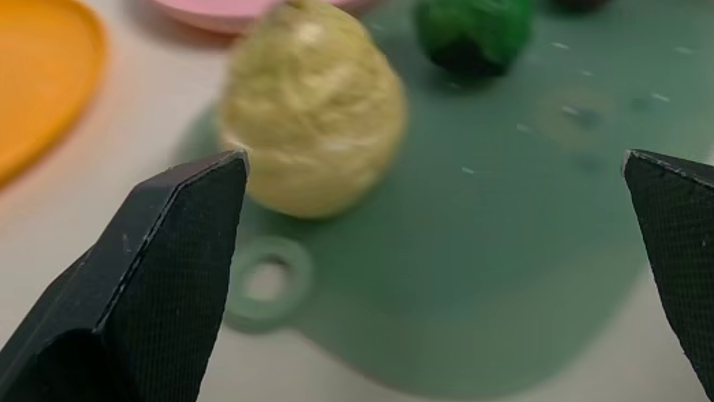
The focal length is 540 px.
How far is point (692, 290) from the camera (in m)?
0.08
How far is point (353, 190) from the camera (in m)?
0.20
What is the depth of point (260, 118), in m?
0.18
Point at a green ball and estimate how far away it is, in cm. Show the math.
Position in the image: (472, 11)
Edges: (415, 19), (531, 19)
Size in pixels = 531 − 415 = 116 px
Actual size ≈ 5.6 cm
Depth = focal length × actual size / size in pixels = 540 × 5.6 / 116 = 26.1 cm
